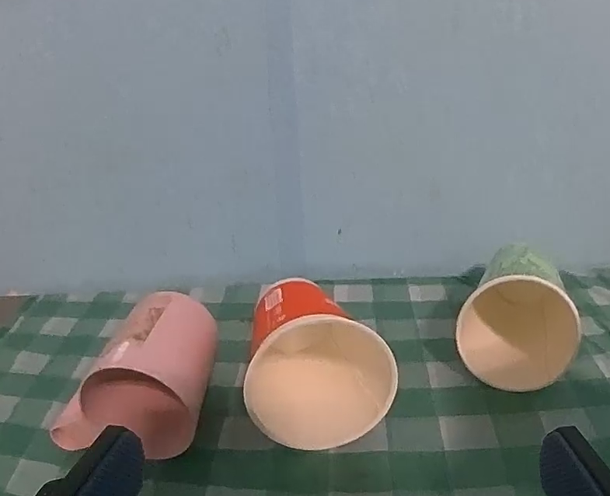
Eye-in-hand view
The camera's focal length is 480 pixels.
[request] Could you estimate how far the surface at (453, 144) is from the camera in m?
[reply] 0.413 metres.
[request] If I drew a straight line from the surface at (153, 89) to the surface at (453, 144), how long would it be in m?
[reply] 0.273 metres.
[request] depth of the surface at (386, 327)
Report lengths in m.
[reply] 0.383 metres.
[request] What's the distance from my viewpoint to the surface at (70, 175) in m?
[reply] 0.428 metres.
